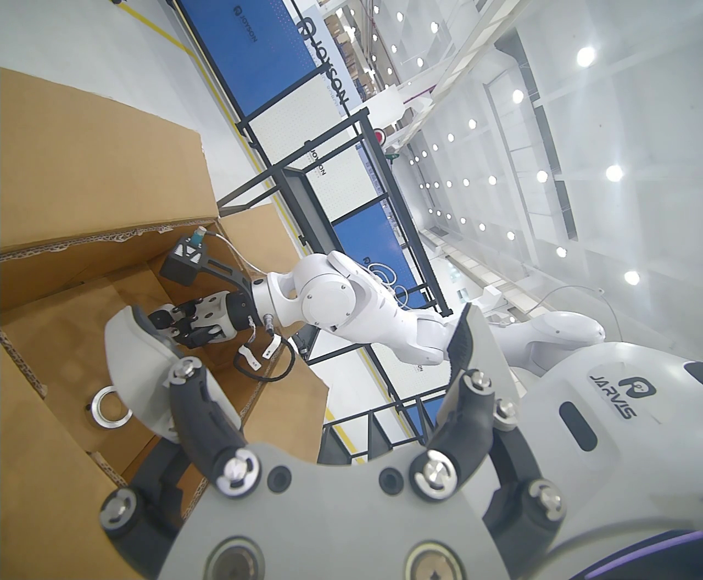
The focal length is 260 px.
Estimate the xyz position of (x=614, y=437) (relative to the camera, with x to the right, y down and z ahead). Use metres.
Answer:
(0.300, 0.154, 0.255)

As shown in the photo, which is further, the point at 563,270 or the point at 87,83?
the point at 563,270

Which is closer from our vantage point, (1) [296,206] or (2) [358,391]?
(1) [296,206]

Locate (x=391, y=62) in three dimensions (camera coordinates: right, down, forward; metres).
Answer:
(1.113, -4.625, 5.028)

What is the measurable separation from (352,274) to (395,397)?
3504 mm

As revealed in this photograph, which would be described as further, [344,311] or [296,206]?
[296,206]

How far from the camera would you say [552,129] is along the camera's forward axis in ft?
12.861

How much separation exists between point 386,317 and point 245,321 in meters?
0.200

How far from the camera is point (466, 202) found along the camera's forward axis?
6.270 meters

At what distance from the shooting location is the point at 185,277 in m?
0.279

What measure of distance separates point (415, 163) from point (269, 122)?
4.731 metres

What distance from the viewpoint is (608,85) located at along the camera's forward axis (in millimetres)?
2942

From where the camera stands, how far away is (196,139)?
355 millimetres

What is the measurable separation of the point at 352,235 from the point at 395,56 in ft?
14.971

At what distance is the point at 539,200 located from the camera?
182.37 inches

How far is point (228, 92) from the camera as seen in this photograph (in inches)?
103.83

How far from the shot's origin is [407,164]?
6388 mm

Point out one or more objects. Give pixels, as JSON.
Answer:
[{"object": "silver metal ring", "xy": [109, 406]}]
